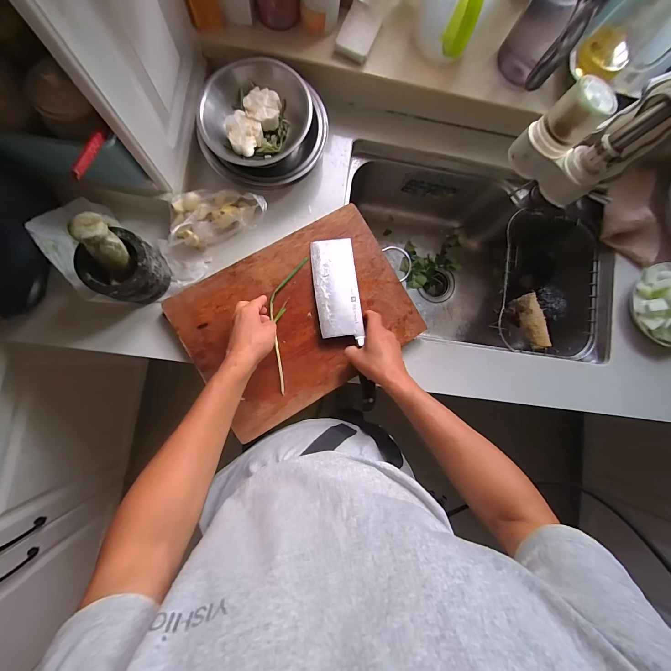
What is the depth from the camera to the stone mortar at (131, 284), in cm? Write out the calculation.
Edges: (74, 268), (170, 268)
Physical span across the view: about 15.3 cm
Apparent span = 170 - 74 = 96 px
Focal length: about 320 px
Distance from the camera = focal length * physical span / apparent span = 320 * 15.3 / 96 = 51.0 cm
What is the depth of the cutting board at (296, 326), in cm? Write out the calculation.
Edges: (198, 372), (388, 261)
Physical span across the view: about 39.4 cm
Apparent span = sqrt((388 - 198)^2 + (372 - 261)^2) = 220 px
Distance from the camera = focal length * physical span / apparent span = 320 * 39.4 / 220 = 57.3 cm
